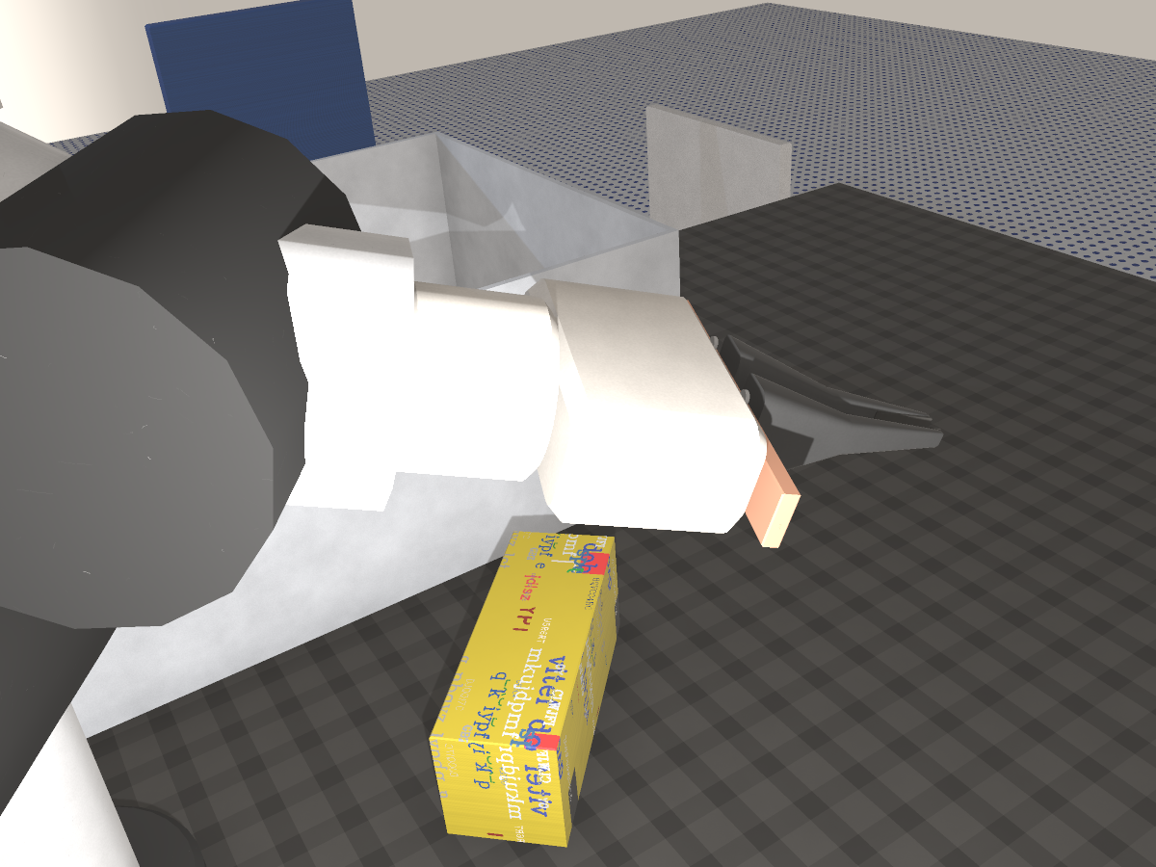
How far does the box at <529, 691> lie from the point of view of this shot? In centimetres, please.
The box at <529, 691> sits about 60.3 centimeters away.
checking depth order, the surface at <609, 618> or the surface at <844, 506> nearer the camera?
The surface at <609, 618> sits closer.
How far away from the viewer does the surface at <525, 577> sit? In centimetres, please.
Looks like 69.2 centimeters.
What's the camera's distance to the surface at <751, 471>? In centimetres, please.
It's 31.5 centimeters away.
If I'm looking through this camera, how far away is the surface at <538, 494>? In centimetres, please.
It's about 83.7 centimeters away.
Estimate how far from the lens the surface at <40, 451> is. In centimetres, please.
I'd say 25.9 centimeters.
